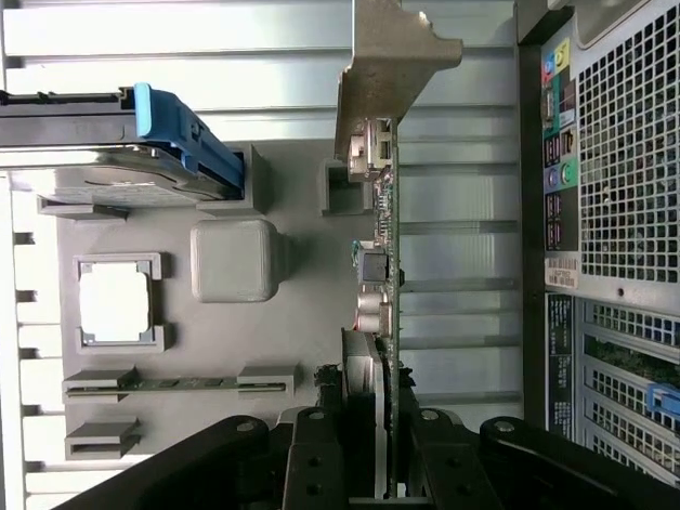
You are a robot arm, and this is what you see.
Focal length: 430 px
Judge whether point [661, 444] lies more than 10 cm away from the camera.
A) Yes
B) No
Answer: A
At what distance from the camera does point [574, 349] appear?
A) 54.2 cm
B) 27.7 cm
C) 14.2 cm
D) 105.8 cm
Answer: B
Order point [653, 321] and point [287, 322] by distance to the camera: which is closest?
A) point [287, 322]
B) point [653, 321]
Answer: B
Quick sanity check: point [112, 231] more than 62 cm out from the camera?
A) Yes
B) No
Answer: B
How far away from the viewer does point [644, 152] sit?
A) 27.5 cm
B) 18.7 cm
C) 12.8 cm
Answer: B
How long would a straight line from point [253, 24] to point [287, 322] be?
A) 20.5 cm
B) 4.3 cm
C) 44.7 cm
D) 9.4 cm
Answer: A
